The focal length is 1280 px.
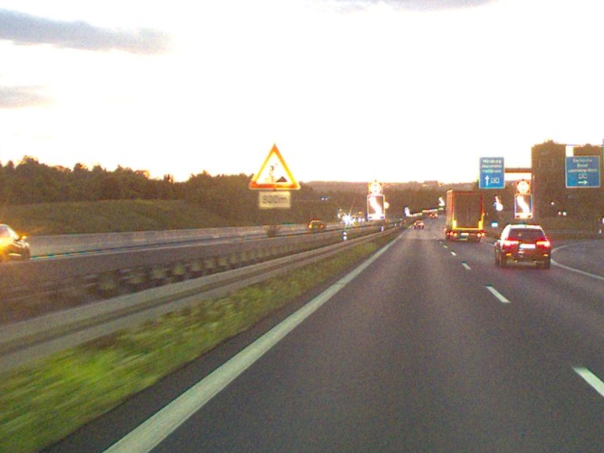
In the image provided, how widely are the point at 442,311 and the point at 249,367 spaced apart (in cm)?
892

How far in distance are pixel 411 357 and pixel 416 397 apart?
324 centimetres

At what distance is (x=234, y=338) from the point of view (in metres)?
17.2

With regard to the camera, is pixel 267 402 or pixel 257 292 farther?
pixel 257 292

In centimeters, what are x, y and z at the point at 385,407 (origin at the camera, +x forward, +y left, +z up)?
(1054, -68, -141)

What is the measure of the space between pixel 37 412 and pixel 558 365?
5.88 m

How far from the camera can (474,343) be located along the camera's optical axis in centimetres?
1631

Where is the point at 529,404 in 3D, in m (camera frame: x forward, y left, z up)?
(10.66, -1.91, -1.43)

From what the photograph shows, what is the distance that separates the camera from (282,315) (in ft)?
68.6

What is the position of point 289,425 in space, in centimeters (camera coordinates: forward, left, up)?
(965, 9, -142)

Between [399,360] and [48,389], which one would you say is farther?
[399,360]

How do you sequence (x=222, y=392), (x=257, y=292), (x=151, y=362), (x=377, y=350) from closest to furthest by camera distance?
1. (x=222, y=392)
2. (x=151, y=362)
3. (x=377, y=350)
4. (x=257, y=292)

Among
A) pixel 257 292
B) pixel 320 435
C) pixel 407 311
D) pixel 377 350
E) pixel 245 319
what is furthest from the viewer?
pixel 257 292

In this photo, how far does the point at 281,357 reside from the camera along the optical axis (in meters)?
14.7

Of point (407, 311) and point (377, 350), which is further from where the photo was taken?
point (407, 311)

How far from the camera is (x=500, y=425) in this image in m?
9.66

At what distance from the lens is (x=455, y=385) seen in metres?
11.8

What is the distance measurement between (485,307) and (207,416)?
44.3 ft

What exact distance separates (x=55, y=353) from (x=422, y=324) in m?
9.32

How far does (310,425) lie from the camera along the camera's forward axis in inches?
376

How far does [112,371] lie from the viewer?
37.6ft

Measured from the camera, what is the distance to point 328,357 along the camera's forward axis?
14688 mm

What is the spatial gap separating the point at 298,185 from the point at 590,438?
70.2 feet
